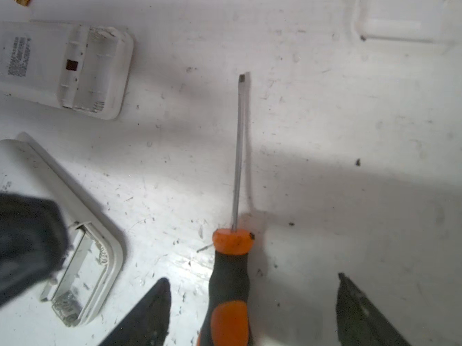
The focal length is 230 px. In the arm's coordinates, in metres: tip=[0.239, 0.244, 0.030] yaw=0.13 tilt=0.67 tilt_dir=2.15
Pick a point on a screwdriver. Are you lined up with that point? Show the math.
Screwdriver: at (225, 343)
Where the gripper would land if lowered vertically: (266, 271)
Offset right in the picture ≈ -0.012 m
Offset up in the picture ≈ -0.021 m
Picture right, in the arm's axes = (cos(yaw), sin(yaw)) = (cos(0.13), sin(0.13)) = (0.992, 0.130)
Picture up, in the arm's axes = (-sin(yaw), cos(yaw)) = (-0.130, 0.992)
Move = offset right × picture right + offset up × picture up = -0.012 × (0.992, 0.130) + (-0.021) × (-0.130, 0.992) = (-0.009, -0.022) m
Goal = tip + move = (0.239, 0.244) + (-0.009, -0.022) = (0.230, 0.222) m
Distance to move = √((-0.009)² + (-0.022)²) = 0.024 m
Lined up (within 0.02 m)? 0.024 ≥ 0.02, so no
